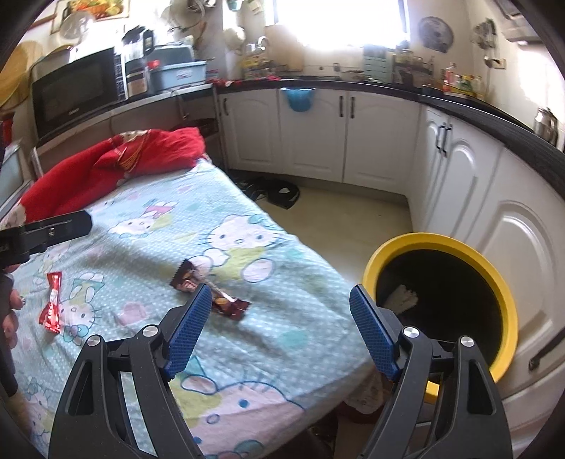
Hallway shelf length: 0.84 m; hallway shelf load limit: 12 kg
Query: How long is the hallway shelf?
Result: 0.84 m
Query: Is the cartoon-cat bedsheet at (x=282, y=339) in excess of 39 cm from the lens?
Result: No
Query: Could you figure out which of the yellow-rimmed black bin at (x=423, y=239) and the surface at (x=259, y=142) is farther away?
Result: surface at (x=259, y=142)
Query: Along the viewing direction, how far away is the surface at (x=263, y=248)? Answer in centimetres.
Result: 23.4
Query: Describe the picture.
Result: An open black gripper faces a kitchen with white cabinets, a surface covered by a pastel cartoon-print sheet with small wrappers on it, and a black bin with a yellow rim.
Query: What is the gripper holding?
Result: The gripper isn't holding anything; its jaws are open and empty.
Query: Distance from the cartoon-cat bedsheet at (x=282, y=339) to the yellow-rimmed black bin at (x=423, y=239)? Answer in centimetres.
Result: 28.6
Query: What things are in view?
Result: Cartoon-print sheet, small wrappers, red fabric, black bin with yellow rim, white cabinets, dark countertop, microwave, gripper
